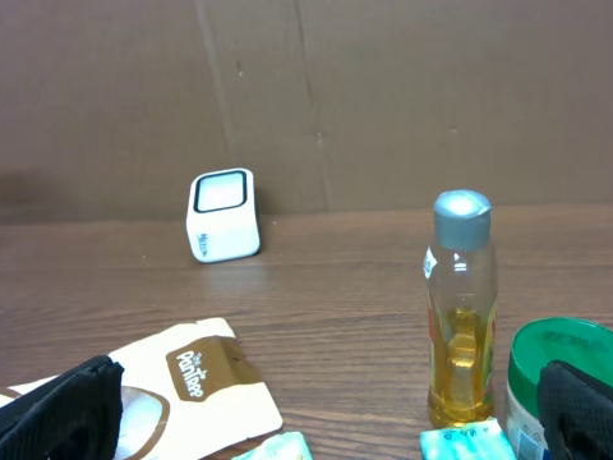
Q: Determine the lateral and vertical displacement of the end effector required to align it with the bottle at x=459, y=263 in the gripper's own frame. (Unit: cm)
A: Move the gripper 6.6 cm right and 4.3 cm down.
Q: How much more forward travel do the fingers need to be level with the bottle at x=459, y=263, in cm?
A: Approximately 13.1 cm.
